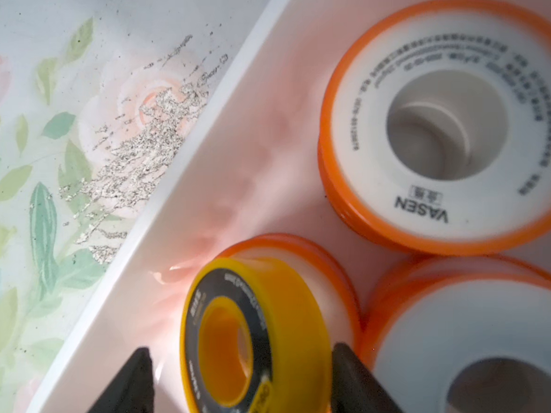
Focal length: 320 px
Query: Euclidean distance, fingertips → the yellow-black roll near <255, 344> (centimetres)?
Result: 1.7
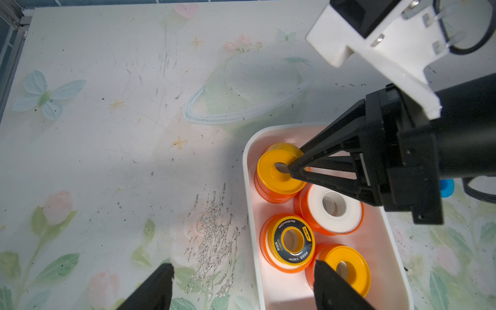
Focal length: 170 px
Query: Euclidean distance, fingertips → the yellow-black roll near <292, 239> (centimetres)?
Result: 15.2
